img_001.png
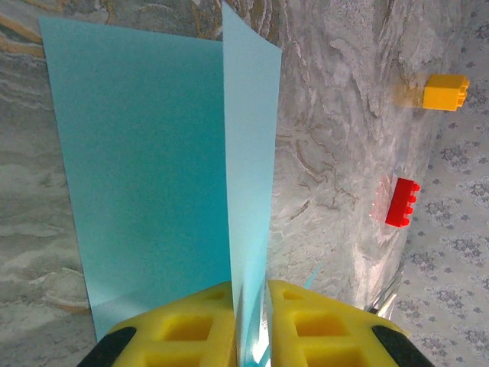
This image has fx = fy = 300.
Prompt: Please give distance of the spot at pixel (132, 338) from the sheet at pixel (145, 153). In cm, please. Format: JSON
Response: {"result_cm": 5.8}

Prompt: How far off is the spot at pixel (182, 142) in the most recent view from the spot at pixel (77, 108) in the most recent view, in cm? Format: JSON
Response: {"result_cm": 3.7}

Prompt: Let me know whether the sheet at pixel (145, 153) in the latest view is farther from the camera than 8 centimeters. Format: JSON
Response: {"result": true}

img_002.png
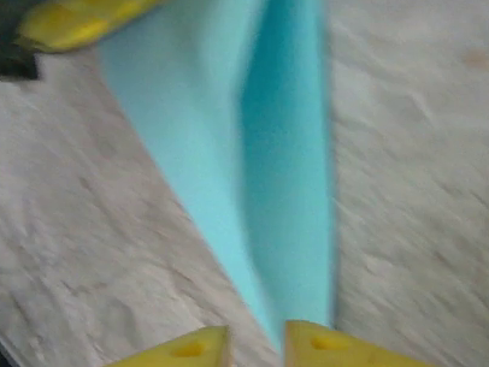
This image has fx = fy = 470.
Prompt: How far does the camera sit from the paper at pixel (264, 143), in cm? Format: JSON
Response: {"result_cm": 12.9}

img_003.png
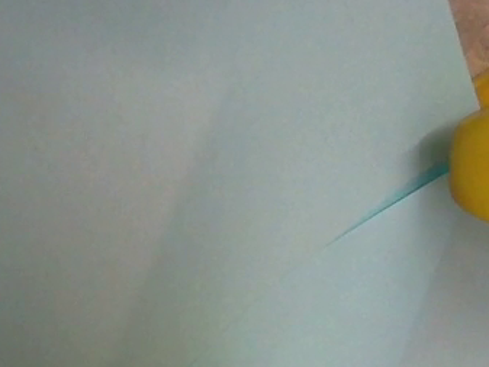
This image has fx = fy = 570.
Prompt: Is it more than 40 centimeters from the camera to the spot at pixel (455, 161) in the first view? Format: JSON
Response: {"result": true}

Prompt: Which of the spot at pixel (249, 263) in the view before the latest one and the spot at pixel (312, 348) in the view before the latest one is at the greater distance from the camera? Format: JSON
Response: {"result": "spot at pixel (249, 263) in the view before the latest one"}

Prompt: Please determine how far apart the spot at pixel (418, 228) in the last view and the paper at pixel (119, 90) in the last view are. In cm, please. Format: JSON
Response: {"result_cm": 6.2}

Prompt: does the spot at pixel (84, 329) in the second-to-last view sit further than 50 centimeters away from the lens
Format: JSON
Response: {"result": false}

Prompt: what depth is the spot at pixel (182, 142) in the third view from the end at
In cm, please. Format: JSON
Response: {"result_cm": 10.9}

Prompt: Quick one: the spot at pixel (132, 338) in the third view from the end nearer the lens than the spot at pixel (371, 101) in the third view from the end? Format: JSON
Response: {"result": true}

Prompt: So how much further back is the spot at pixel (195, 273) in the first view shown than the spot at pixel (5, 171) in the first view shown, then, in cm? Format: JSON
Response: {"result_cm": 5.9}

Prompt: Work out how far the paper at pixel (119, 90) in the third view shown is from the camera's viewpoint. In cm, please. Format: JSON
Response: {"result_cm": 6.7}

